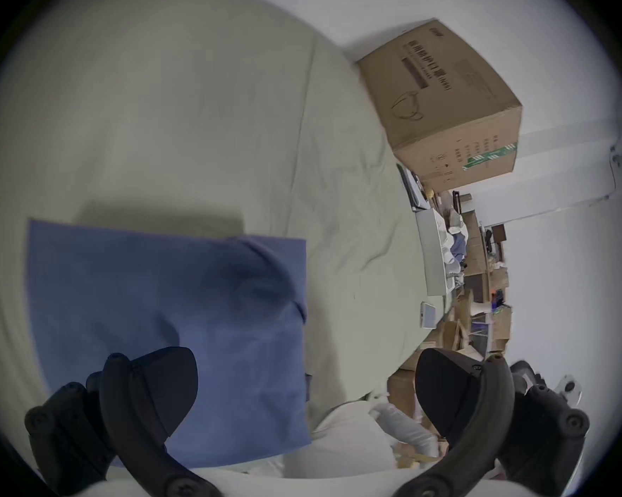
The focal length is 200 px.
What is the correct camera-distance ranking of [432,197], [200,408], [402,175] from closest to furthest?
[200,408]
[402,175]
[432,197]

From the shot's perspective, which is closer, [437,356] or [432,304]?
[437,356]

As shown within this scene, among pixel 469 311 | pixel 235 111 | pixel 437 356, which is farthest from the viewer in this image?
pixel 469 311

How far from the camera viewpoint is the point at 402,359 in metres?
0.38

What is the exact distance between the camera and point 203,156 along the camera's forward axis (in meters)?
0.16

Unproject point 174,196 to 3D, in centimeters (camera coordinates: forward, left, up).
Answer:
(14.0, 11.5, 4.5)

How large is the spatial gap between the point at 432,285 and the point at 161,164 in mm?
689

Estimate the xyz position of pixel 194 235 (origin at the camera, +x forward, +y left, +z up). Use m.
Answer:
(0.149, 0.097, 0.012)

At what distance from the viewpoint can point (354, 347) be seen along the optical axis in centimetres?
27.0

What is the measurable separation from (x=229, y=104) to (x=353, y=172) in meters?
0.24

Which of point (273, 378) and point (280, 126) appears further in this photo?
point (280, 126)

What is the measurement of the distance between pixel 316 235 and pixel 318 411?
0.23m

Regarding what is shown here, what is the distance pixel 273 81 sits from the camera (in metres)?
0.25

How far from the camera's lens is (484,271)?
118.6 cm

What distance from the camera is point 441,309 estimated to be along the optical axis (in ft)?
2.22

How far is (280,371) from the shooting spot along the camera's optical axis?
0.17 meters

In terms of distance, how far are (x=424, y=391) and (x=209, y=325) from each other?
14.9 cm

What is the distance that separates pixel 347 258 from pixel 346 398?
21.5cm

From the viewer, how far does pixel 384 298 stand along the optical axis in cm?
35.1

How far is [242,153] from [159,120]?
0.10 metres

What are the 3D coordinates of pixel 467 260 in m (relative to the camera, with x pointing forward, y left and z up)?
(1.269, -1.233, -0.089)

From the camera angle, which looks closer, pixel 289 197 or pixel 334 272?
pixel 289 197

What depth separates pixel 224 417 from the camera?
0.13 metres
